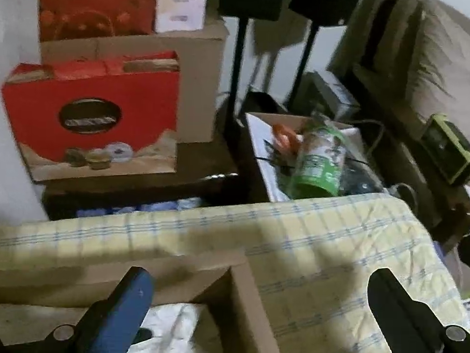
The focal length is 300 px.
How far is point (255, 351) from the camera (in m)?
0.180
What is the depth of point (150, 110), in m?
0.485
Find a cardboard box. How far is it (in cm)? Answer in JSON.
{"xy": [201, 280], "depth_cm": 20.5}
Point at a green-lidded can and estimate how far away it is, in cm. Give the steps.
Pixel: (316, 176)
Endpoints: (297, 159), (343, 167)
Apparent size = sqrt((343 - 297)^2 + (167 - 159)^2) = 47 px
True size: about 9.3 cm
Distance = focal length * true size / apparent size = 300 * 9.3 / 47 = 59.4 cm
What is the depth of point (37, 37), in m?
0.373
